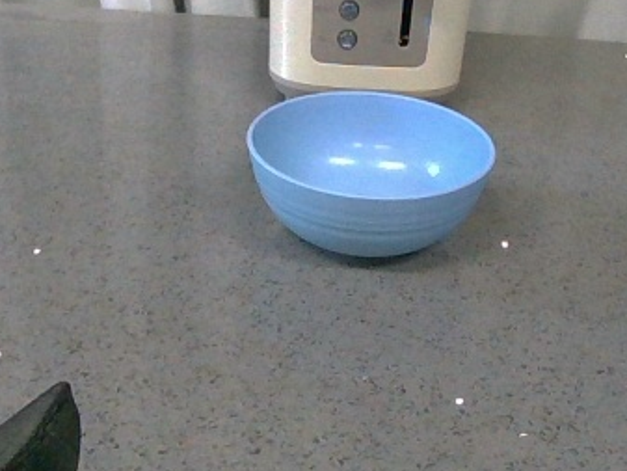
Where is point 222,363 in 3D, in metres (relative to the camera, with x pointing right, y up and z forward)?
(-0.042, -0.059, 0.339)

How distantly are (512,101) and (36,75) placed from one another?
0.426 meters

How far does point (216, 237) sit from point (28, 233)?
0.360ft

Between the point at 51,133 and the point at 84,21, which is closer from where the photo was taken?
the point at 51,133

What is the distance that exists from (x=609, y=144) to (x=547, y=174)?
0.087 metres

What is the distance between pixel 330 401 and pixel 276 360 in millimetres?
36

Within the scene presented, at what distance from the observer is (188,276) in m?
0.399

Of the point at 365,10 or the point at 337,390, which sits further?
the point at 365,10

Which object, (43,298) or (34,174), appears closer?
(43,298)

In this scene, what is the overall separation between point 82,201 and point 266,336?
17.9 cm

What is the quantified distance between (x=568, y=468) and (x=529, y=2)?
636mm

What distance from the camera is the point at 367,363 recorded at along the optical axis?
1.123 ft

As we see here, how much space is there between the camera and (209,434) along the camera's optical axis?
0.300m

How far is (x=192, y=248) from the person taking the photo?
0.424 metres

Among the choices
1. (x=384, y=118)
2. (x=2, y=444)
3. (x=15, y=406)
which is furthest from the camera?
(x=384, y=118)

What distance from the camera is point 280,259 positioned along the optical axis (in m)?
0.418

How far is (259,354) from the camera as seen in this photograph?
13.58 inches

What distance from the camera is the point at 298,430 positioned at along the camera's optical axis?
30.3 centimetres

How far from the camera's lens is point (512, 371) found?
0.341 metres

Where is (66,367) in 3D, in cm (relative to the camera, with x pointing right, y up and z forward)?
(-11.2, -6.0, 33.3)

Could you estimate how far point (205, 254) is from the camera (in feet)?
1.380

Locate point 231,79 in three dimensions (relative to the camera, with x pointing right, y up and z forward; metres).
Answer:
(-0.074, 0.142, 0.678)

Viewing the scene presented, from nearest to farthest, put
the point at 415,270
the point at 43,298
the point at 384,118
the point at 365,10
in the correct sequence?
the point at 43,298
the point at 415,270
the point at 384,118
the point at 365,10
